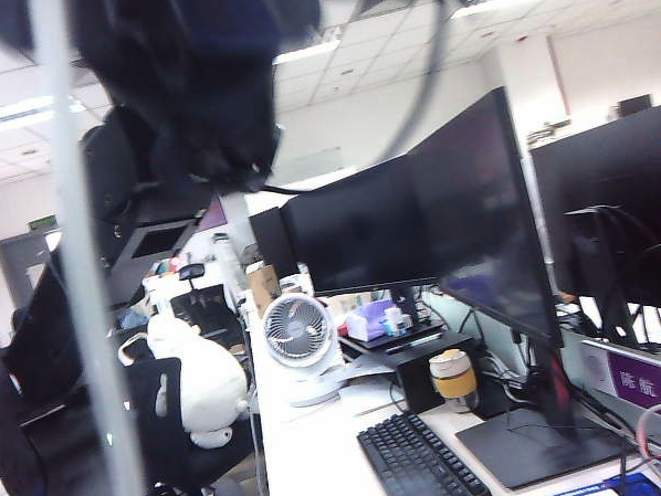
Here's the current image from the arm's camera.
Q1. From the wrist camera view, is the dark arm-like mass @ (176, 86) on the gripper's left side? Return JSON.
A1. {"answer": true}

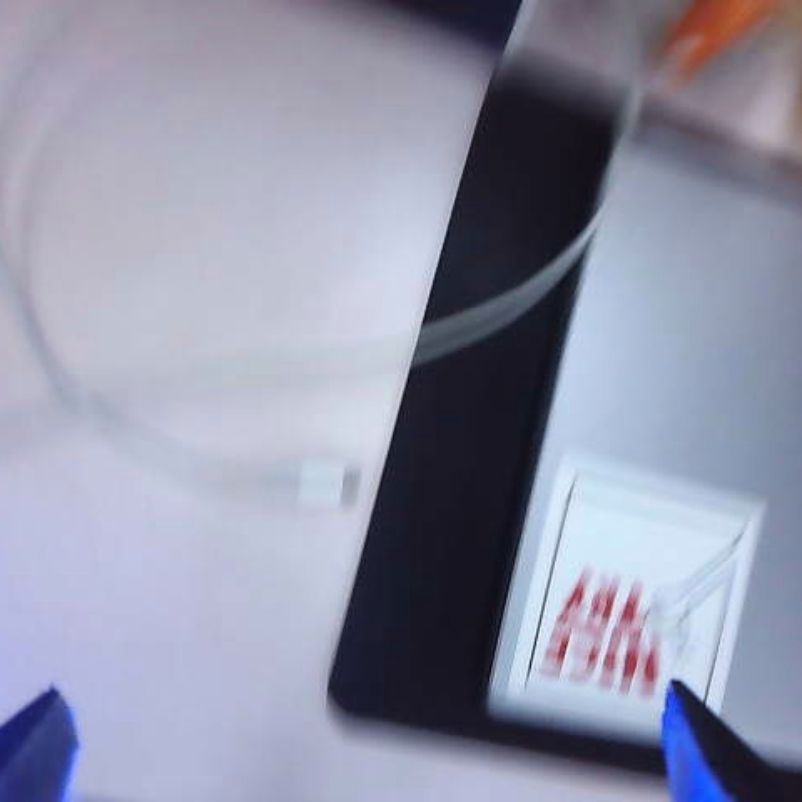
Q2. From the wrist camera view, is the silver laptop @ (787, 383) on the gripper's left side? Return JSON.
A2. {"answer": false}

